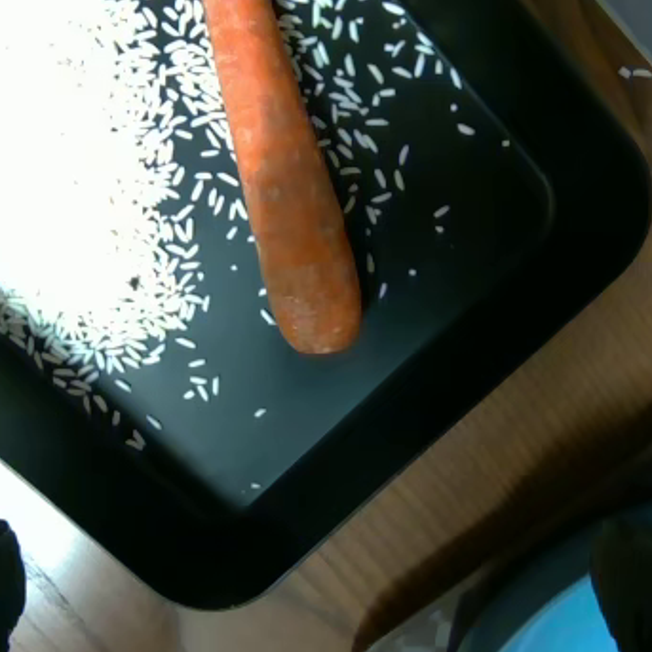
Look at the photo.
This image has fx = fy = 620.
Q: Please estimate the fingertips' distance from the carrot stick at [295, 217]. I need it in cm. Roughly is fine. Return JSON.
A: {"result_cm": 11}
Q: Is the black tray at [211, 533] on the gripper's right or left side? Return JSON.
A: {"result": "left"}
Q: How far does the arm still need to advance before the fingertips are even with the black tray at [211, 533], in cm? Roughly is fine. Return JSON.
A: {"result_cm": 9}
